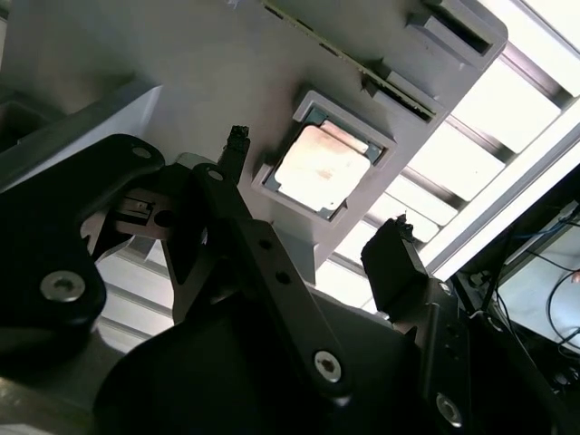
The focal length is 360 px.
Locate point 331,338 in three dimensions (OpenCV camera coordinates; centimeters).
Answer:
(0.8, 2.4, 6.9)

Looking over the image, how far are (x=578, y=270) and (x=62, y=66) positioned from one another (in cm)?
149.5

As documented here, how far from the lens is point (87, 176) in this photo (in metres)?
0.084

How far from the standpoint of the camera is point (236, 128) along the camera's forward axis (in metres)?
0.137

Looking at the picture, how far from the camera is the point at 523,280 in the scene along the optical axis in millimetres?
1218

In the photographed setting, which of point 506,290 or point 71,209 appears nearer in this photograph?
point 71,209

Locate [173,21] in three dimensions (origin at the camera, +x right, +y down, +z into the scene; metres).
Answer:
(-0.057, -0.096, 0.177)

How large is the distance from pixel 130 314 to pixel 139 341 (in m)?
0.035

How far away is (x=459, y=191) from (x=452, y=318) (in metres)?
0.154

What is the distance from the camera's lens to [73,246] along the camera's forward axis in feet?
0.217

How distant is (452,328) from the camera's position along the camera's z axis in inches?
3.72

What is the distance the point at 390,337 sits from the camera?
0.284ft

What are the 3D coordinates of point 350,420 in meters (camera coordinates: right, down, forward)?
(0.010, 0.035, 0.060)

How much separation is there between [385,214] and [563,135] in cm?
11.2

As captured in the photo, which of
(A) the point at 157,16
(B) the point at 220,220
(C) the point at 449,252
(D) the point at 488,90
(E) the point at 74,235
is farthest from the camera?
(C) the point at 449,252

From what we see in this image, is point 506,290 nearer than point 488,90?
No

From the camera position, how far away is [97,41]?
182mm

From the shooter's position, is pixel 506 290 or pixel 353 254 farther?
pixel 506 290

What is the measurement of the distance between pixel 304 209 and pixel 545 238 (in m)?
1.205

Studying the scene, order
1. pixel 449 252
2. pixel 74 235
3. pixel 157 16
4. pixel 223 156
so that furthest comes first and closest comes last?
pixel 449 252, pixel 157 16, pixel 223 156, pixel 74 235

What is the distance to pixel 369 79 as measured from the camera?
18.5 cm

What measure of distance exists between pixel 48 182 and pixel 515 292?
1.472 m

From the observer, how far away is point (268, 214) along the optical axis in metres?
0.235
